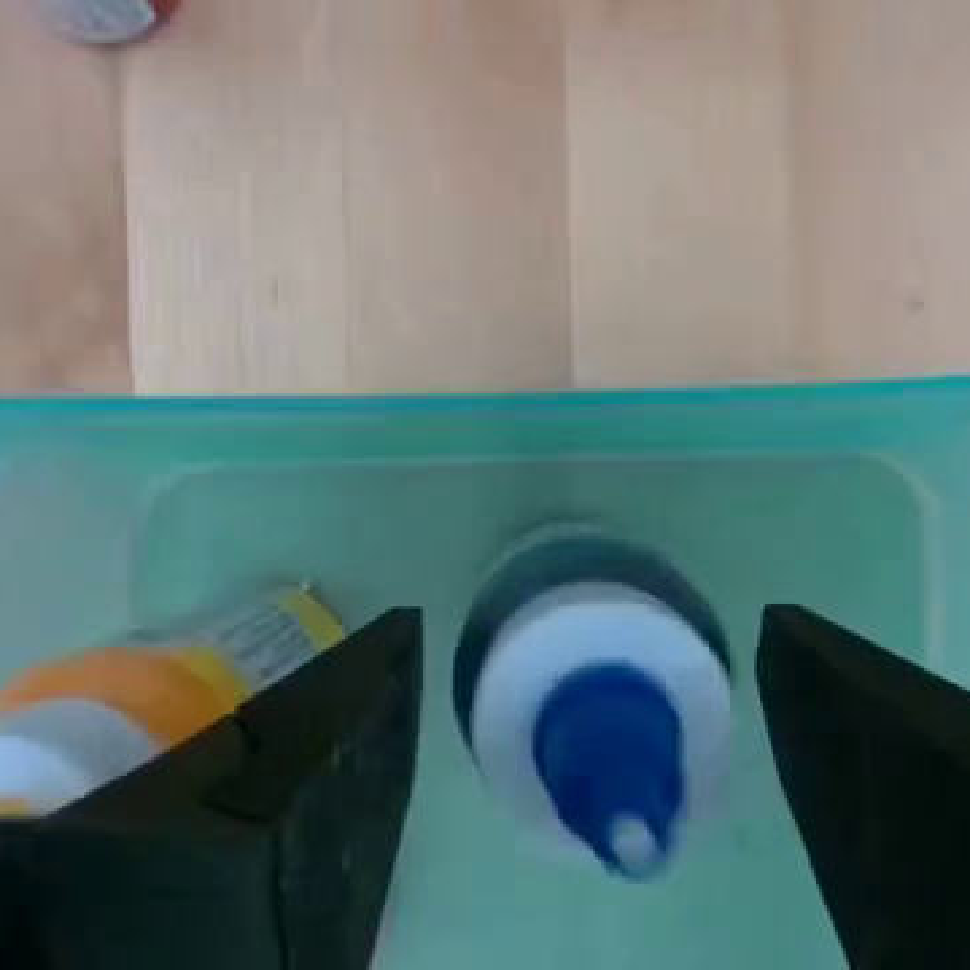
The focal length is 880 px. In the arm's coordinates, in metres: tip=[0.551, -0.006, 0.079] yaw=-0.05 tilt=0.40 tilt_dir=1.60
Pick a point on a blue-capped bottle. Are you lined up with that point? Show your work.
Blue-capped bottle: pixel (594, 726)
Spot straight below the gripper: (603, 645)
Error right in the image ~ -0.003 m
Error up in the image ~ -0.004 m
Image right, in the arm's axes = (cos(yaw), sin(yaw)) = (cos(-0.05), sin(-0.05)) = (0.999, -0.050)
Image up, in the arm's axes = (-sin(yaw), cos(yaw)) = (0.050, 0.999)
Move = error right * image right + error up * image up = -0.003 * (0.999, -0.050) + (-0.004) * (0.050, 0.999) = (-0.003, -0.004) m
Goal = tip + move = (0.551, -0.006) + (-0.003, -0.004) = (0.548, -0.010) m
Length of the move = sqrt((-0.003)**2 + (-0.004)**2) = 0.005 m
Lined up (within 0.02 m)? 0.005 < 0.02, so yes
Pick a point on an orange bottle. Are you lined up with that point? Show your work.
Orange bottle: pixel (95, 715)
Spot straight below the gripper: (603, 645)
Error right in the image ~ -0.057 m
Error up in the image ~ -0.006 m
Image right, in the arm's axes = (cos(yaw), sin(yaw)) = (cos(-0.05), sin(-0.05)) = (0.999, -0.050)
Image up, in the arm's axes = (-sin(yaw), cos(yaw)) = (0.050, 0.999)
Move = error right * image right + error up * image up = -0.057 * (0.999, -0.050) + (-0.006) * (0.050, 0.999) = (-0.057, -0.003) m
Goal = tip + move = (0.551, -0.006) + (-0.057, -0.003) = (0.494, -0.009) m
Length of the move = sqrt((-0.057)**2 + (-0.003)**2) = 0.057 m
Lined up (within 0.02 m)? 0.057 >= 0.02, so no
